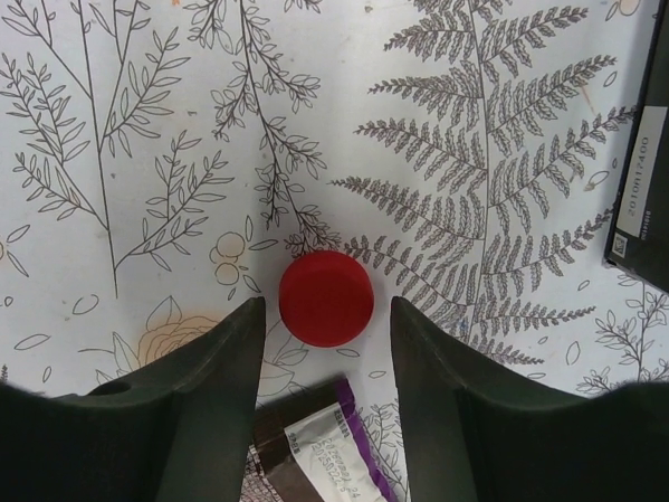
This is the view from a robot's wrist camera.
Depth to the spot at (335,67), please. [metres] 0.130
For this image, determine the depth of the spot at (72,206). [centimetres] 13.7
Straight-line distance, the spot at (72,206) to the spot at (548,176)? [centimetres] 15.6
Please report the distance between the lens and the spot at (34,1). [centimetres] 11.7
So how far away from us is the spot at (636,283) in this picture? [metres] 0.165
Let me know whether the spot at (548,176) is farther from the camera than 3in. Yes
